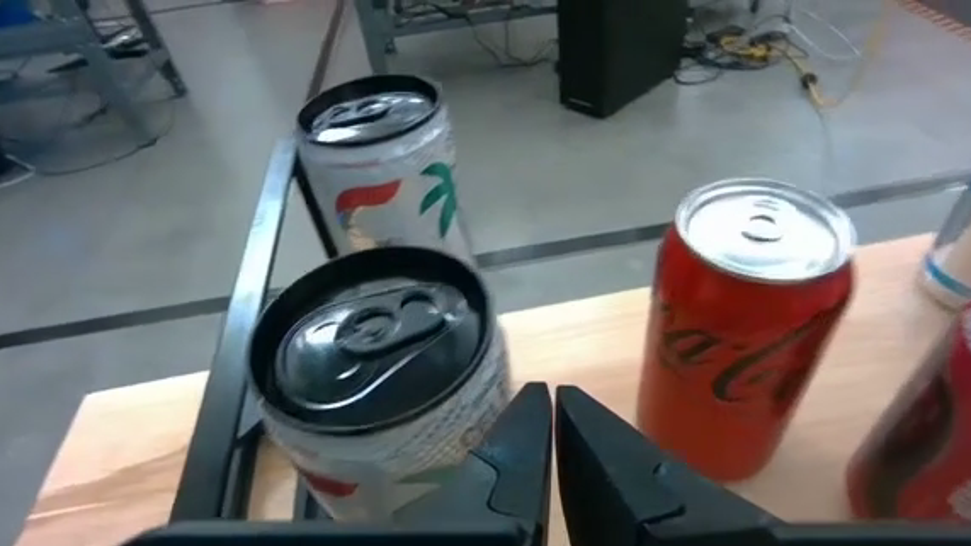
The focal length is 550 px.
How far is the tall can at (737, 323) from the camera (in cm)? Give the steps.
True span: about 5.9 cm
Edges: (653, 284), (816, 360)
Span in the image = sqrt((816 - 653)^2 + (360 - 284)^2) = 180 px
Depth = focal length * true span / span in the image = 550 * 5.9 / 180 = 18.0 cm
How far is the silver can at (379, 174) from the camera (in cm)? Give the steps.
True span: about 5.2 cm
Edges: (311, 186), (454, 162)
Span in the image = sqrt((454 - 311)^2 + (186 - 162)^2) = 145 px
Depth = focal length * true span / span in the image = 550 * 5.2 / 145 = 19.7 cm
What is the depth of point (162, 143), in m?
2.607
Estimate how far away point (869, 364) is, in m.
0.284
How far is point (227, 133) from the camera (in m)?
2.607
